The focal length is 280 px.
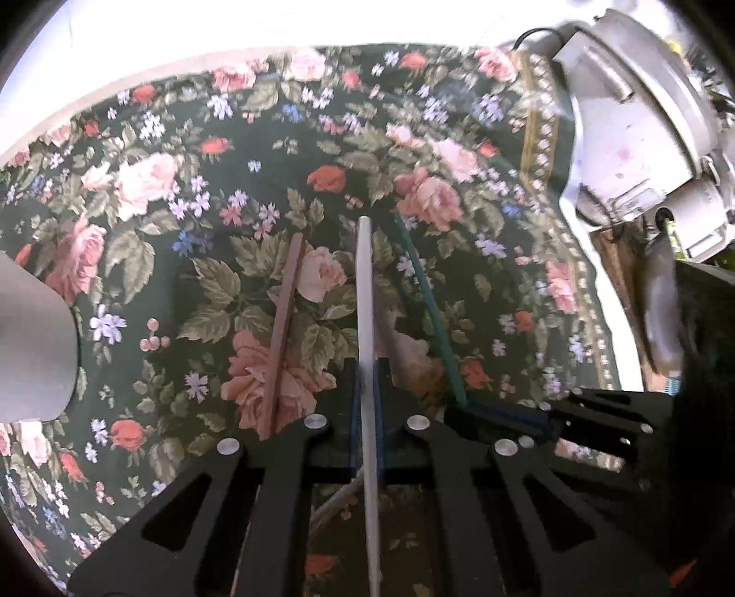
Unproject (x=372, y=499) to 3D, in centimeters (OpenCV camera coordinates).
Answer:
(0.2, 9.8, 11.0)

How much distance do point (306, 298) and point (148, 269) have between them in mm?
96

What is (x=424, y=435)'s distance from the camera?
7.3cm

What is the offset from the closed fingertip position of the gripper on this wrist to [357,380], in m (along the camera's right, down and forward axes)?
(-0.004, -0.003, -0.028)

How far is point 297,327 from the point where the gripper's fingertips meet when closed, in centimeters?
4.3

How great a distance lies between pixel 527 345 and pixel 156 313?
0.780 feet

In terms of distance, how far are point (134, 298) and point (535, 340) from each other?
0.878ft

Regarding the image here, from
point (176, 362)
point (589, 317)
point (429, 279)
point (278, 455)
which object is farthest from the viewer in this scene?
point (589, 317)

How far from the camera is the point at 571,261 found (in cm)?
24.3

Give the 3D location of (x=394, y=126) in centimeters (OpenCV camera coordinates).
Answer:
(2.4, -15.3, 22.0)

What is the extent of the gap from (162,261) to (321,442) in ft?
0.433

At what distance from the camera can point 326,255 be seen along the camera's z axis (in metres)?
0.160

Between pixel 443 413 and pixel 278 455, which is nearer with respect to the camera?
pixel 278 455

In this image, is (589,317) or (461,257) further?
(589,317)

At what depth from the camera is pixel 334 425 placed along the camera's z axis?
0.261 feet

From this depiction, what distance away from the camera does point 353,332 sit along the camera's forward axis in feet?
0.497

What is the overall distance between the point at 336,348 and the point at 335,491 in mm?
79

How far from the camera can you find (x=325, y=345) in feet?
0.476

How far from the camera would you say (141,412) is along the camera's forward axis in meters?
0.101

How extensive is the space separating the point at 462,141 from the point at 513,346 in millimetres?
207

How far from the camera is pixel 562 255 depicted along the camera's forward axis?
240 mm

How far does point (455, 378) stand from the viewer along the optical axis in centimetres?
14.7

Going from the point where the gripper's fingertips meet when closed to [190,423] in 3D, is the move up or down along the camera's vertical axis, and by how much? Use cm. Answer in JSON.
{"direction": "down", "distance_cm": 2.9}

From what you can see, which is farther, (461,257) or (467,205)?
(467,205)

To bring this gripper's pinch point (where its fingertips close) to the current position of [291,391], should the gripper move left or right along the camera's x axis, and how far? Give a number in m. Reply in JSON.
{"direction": "left", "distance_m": 0.038}

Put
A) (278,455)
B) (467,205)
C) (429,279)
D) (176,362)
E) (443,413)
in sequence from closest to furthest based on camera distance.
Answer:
(278,455) < (176,362) < (443,413) < (429,279) < (467,205)

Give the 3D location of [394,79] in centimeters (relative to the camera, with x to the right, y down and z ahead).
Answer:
(2.6, -20.7, 21.1)
